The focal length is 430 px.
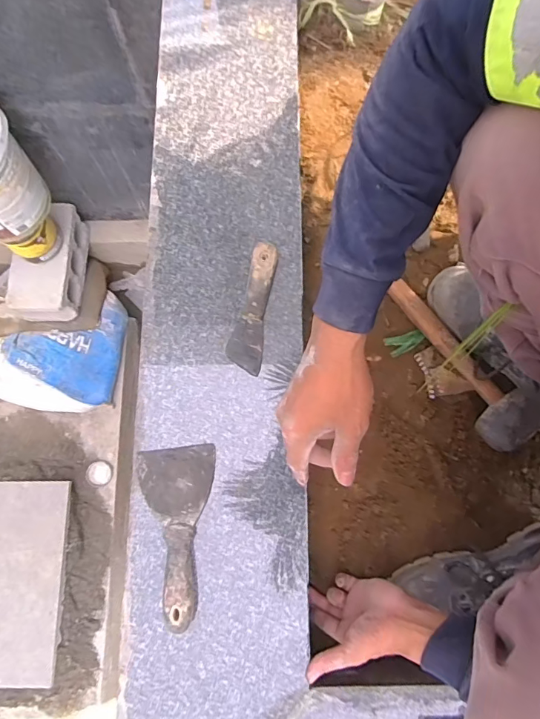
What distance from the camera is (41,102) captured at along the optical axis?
3.897ft

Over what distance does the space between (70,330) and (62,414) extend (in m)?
0.311

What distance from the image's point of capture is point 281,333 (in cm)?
56.5

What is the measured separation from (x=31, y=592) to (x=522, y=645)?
1.582 meters

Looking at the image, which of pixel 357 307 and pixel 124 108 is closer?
pixel 357 307

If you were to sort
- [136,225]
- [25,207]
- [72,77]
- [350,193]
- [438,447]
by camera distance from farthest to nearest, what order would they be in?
1. [136,225]
2. [25,207]
3. [72,77]
4. [438,447]
5. [350,193]

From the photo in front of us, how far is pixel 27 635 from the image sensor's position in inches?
52.30

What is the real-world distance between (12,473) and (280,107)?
56.99 inches

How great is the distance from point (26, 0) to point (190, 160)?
0.669 meters

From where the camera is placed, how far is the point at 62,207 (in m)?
1.575

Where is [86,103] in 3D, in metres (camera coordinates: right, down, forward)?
(-0.492, -0.684, 1.189)

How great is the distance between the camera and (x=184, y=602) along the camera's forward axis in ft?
1.531

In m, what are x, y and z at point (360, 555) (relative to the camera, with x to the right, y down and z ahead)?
(0.123, 0.266, 0.575)

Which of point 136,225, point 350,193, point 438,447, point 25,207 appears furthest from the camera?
point 136,225

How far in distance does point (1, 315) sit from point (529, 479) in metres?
1.809

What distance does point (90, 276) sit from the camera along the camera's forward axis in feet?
5.706

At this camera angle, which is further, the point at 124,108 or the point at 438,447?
the point at 124,108

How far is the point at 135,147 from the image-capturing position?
134.5 centimetres

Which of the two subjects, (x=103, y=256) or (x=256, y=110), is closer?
(x=256, y=110)

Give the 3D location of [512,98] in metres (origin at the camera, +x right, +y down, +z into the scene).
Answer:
(0.134, -0.143, 0.243)

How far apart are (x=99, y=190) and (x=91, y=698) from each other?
1.702 meters

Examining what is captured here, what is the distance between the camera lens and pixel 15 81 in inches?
44.35

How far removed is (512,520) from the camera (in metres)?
0.589
